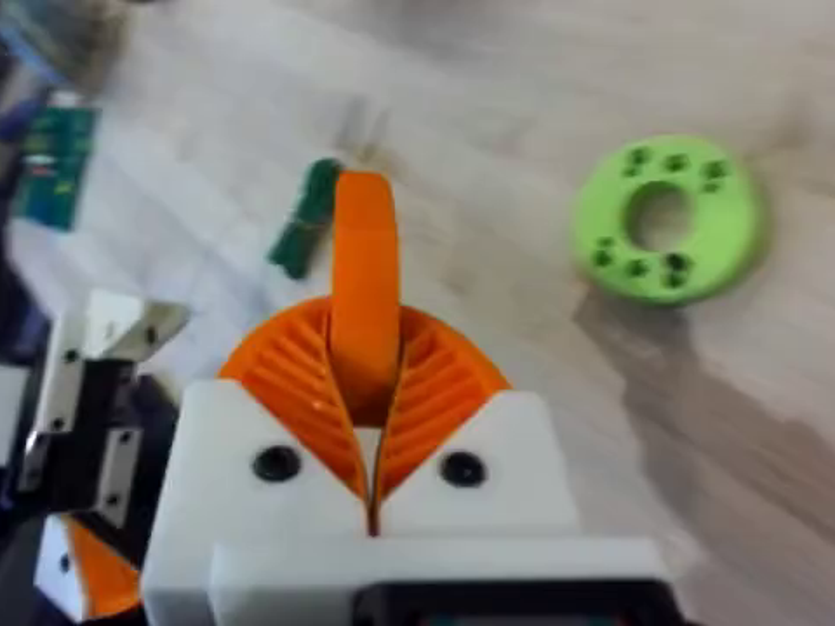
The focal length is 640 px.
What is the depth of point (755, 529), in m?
0.296
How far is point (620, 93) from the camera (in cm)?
37.5
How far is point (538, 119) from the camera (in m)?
0.406
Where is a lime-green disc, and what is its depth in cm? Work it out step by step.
Pixel: (672, 162)
Opposite edges: (668, 136), (668, 303)
Size in pixels = 303 - 136 = 167 px
Real size ≈ 9.0 cm
Depth = focal length · real size / size in pixels = 640 · 9.0 / 167 = 34.5 cm
